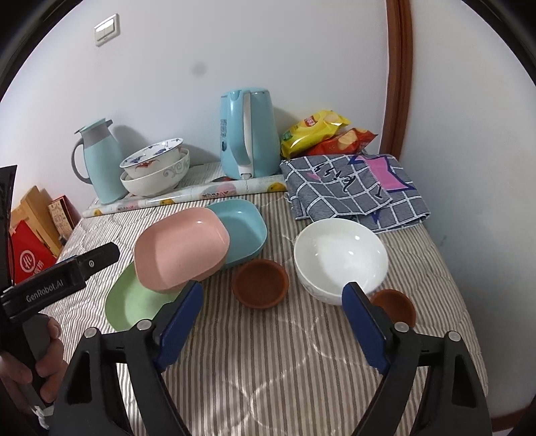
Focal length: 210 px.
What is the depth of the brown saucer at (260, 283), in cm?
26.8
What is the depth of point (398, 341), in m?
0.063
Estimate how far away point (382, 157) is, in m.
0.404
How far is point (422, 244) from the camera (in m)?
0.310
